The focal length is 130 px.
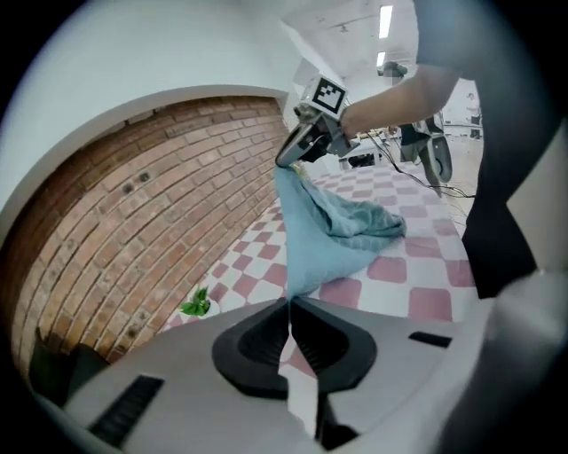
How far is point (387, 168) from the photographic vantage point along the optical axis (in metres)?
0.589

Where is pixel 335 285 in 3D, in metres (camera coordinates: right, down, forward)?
(0.107, 0.123, 0.270)

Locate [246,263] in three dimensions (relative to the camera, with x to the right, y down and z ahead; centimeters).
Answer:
(-14.3, 12.6, 46.0)

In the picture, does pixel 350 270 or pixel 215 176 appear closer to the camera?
pixel 350 270

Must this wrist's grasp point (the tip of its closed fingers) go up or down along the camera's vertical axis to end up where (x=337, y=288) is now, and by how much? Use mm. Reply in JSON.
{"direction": "down", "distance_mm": 75}

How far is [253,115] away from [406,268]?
105.2 centimetres

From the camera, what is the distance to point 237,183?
25.51 inches

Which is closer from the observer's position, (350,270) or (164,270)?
(350,270)

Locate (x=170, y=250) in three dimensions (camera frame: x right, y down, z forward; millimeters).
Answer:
(-440, 83, 414)

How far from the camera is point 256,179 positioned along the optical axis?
750 mm

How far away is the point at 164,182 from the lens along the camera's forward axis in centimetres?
38.7

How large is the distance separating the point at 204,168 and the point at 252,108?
1.864ft

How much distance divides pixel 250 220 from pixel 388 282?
65.8 cm

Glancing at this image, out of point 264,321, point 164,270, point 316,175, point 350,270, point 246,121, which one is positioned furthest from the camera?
point 316,175

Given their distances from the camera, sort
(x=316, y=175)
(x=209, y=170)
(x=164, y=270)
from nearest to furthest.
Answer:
(x=164, y=270) < (x=209, y=170) < (x=316, y=175)

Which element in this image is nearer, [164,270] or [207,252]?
[164,270]

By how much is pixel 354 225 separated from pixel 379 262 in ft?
0.345

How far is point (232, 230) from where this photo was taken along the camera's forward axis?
63.4 centimetres

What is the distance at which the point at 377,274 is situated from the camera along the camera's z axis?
242 mm

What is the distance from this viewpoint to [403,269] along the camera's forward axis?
219mm

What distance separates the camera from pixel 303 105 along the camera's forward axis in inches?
8.27

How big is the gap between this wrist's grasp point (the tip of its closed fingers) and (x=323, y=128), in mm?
266

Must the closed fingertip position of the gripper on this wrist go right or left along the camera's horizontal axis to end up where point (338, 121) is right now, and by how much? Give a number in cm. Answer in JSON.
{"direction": "right", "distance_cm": 8.6}

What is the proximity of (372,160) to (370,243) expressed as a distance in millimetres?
2496

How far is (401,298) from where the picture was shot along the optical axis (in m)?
0.183

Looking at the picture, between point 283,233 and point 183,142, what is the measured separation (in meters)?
0.579

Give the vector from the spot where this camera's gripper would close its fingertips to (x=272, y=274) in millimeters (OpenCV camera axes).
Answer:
(-49, 78, 262)
